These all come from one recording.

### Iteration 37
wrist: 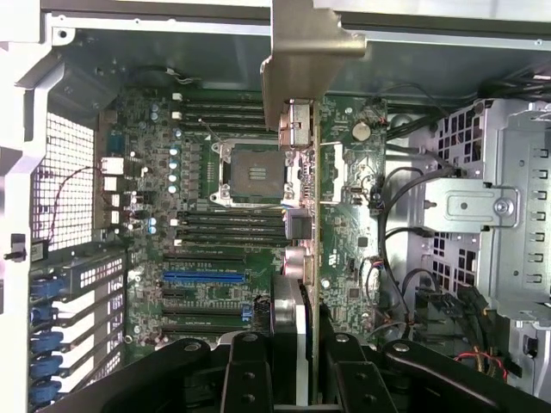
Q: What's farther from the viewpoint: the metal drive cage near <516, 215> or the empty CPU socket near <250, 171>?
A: The empty CPU socket.

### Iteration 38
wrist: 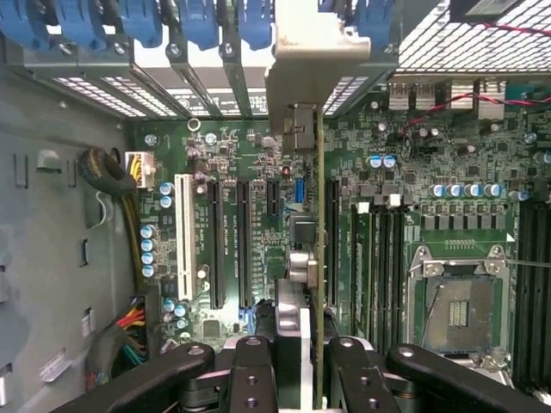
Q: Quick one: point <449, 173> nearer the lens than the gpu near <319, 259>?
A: No.
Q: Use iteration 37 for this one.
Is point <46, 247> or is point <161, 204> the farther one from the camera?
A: Point <161, 204>.
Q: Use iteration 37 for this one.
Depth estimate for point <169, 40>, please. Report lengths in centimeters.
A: Approx. 24.5 cm.
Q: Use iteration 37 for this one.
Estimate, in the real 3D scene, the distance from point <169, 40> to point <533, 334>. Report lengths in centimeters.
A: Approx. 37.6 cm.
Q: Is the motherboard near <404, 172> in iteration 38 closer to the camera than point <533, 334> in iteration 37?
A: Yes.
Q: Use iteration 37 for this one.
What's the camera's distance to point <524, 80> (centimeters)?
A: Approx. 29.0 cm.
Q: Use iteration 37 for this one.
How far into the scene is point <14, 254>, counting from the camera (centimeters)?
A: Approx. 22.2 cm.
